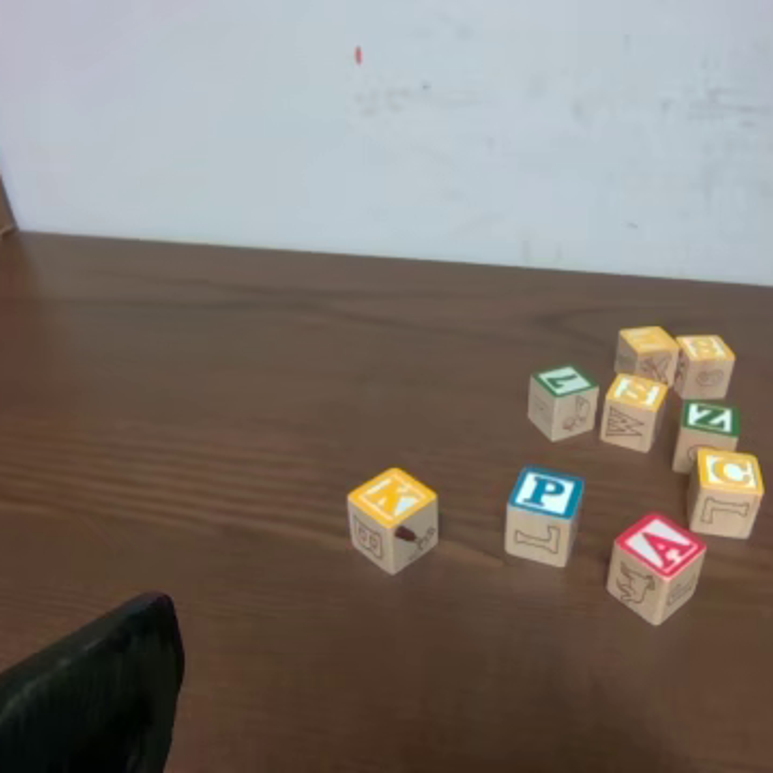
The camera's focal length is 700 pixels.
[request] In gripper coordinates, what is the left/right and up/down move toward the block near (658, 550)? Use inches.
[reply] right: 2.8 inches, down: 4.7 inches
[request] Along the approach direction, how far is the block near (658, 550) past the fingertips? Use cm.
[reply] 16.3 centimetres
